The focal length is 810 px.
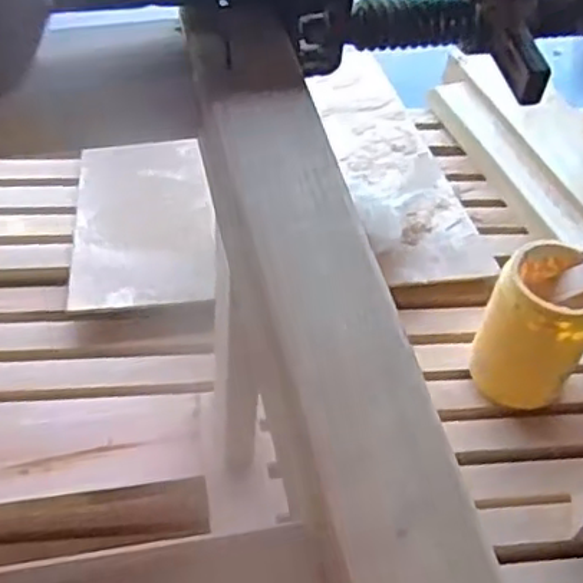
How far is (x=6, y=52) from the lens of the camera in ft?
0.951

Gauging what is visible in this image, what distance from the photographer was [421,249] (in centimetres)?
87.2

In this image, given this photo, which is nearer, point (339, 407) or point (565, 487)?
point (339, 407)

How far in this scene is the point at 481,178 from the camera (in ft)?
3.128

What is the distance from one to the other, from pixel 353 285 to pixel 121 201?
635mm

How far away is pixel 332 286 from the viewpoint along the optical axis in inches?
11.45

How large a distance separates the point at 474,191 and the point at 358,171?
0.139 meters

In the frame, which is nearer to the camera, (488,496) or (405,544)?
(405,544)

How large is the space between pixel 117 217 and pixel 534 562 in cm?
53.5

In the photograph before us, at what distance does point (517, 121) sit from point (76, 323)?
0.558 m

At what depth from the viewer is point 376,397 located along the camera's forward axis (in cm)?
26.2

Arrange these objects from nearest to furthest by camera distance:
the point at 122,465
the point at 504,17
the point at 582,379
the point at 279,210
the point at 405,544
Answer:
the point at 405,544 → the point at 279,210 → the point at 504,17 → the point at 122,465 → the point at 582,379

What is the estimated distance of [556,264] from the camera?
2.412 ft

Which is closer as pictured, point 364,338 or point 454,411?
point 364,338

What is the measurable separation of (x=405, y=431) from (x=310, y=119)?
0.154 m

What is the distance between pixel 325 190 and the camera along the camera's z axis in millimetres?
321

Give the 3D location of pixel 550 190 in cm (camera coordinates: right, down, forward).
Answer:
(29.7, -11.6, 92.0)

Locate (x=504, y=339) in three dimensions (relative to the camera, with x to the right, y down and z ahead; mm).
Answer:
(189, 43, 714)

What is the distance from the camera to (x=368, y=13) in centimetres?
43.2

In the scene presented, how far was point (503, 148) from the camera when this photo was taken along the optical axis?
0.949 meters

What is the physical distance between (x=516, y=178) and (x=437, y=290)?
201mm

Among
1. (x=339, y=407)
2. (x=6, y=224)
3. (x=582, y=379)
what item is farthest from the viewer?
(x=6, y=224)

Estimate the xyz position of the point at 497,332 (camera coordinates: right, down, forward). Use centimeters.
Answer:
(18.4, 3.7, 71.8)
